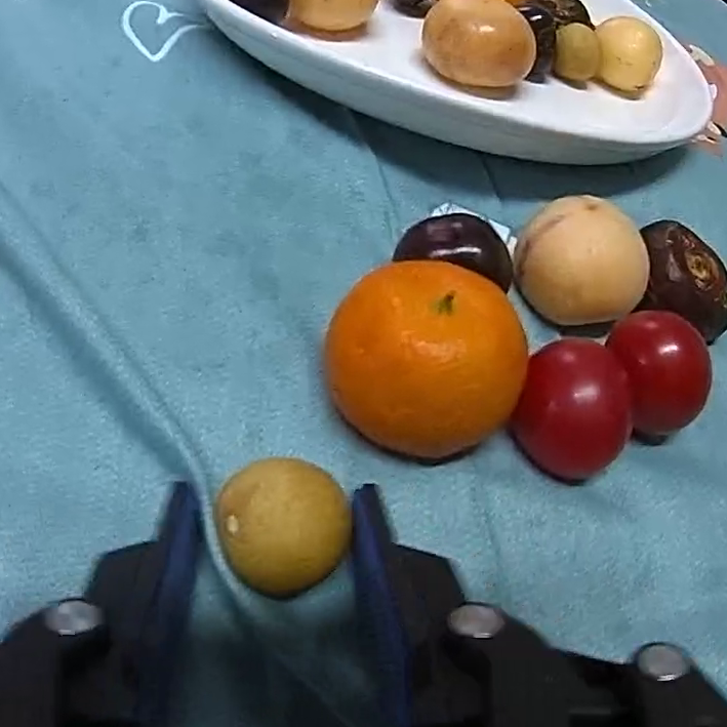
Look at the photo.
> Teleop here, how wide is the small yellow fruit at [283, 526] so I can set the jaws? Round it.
1 in
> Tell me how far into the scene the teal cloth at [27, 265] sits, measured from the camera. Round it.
6 in
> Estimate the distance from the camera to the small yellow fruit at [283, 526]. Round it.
4 in
